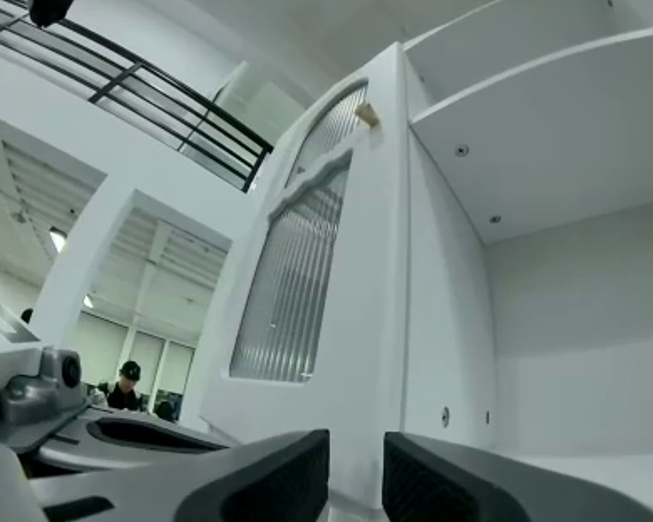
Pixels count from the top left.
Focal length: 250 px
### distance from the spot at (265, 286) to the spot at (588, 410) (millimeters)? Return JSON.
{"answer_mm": 414}

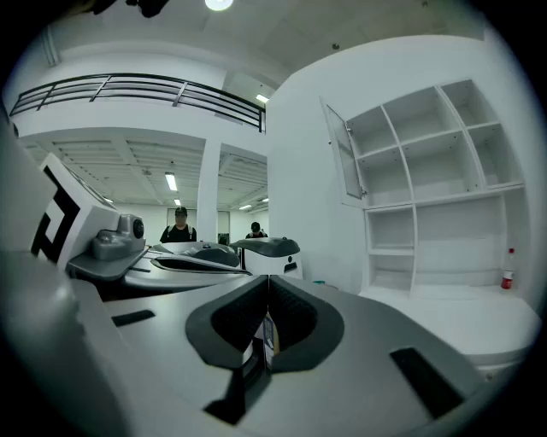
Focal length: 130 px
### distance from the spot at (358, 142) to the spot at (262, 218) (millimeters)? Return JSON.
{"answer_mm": 4593}

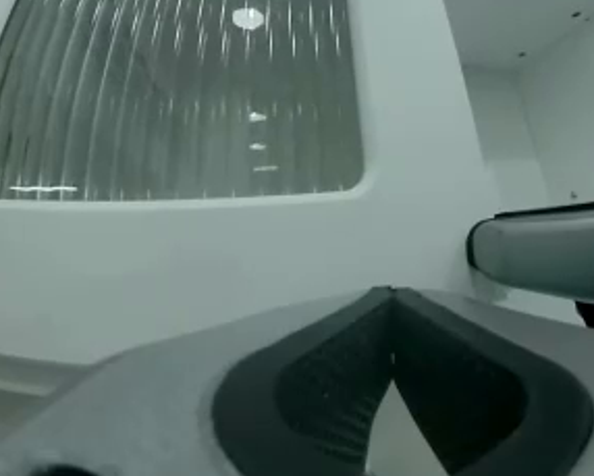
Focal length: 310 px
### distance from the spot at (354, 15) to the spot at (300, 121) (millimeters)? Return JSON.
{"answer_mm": 63}

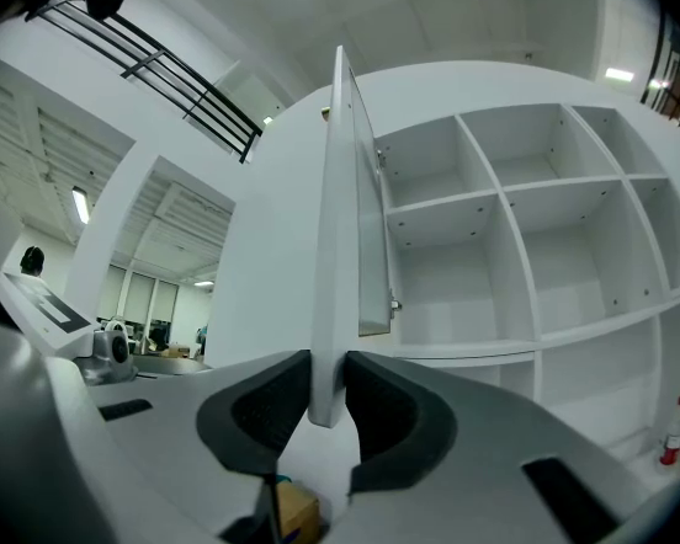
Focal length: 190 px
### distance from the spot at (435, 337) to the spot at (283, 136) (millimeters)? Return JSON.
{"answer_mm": 1982}

